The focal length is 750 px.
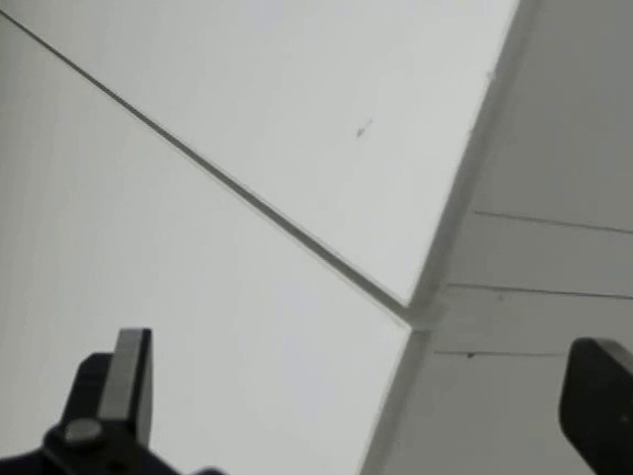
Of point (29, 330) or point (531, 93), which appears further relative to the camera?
point (29, 330)

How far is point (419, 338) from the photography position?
167 millimetres

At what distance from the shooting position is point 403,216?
0.17m

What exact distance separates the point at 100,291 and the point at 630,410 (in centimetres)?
24.2

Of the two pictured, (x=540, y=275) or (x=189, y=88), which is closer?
(x=540, y=275)

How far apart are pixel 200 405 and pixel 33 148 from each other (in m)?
0.29

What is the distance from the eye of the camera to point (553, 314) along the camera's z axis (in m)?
0.21

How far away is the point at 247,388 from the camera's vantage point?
0.22m

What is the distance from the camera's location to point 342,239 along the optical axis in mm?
182

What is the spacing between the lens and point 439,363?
0.20 meters

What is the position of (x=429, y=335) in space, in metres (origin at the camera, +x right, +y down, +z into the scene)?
(0.024, 0.021, 0.168)

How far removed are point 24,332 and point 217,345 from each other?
26.9 centimetres

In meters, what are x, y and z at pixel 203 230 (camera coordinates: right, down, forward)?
(-0.038, -0.002, 0.247)

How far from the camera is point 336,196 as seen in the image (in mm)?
185

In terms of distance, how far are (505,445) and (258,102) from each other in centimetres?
12.2

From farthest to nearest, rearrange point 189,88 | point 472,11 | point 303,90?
point 189,88
point 303,90
point 472,11

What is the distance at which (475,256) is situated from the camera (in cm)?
19.0

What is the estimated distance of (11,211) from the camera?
1.677 ft

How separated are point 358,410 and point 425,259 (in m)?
0.04

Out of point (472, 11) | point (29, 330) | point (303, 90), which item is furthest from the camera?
point (29, 330)

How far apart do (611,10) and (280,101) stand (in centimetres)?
8.1

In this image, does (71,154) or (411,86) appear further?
(71,154)

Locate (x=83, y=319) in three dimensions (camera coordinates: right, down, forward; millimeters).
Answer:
(-112, 40, 349)
